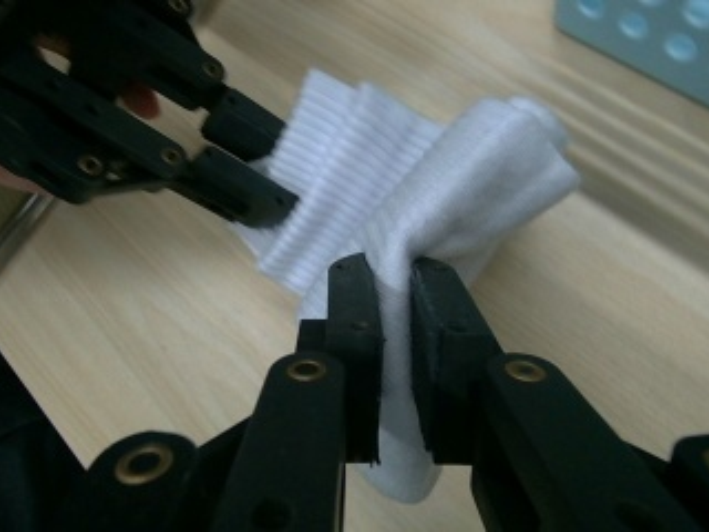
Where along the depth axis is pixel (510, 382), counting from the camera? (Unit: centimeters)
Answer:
The depth is 6.7 cm.
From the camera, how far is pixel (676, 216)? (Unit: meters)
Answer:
Pixel (676, 216) sits about 0.155 m away.
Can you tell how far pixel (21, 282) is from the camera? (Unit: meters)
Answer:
Estimated at 0.221 m.
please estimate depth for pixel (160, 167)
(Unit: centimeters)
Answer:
Approximately 13.8 cm.
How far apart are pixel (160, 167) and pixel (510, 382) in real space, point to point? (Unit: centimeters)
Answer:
Best guess: 11.4 cm.
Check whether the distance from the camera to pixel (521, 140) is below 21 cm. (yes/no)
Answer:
Yes
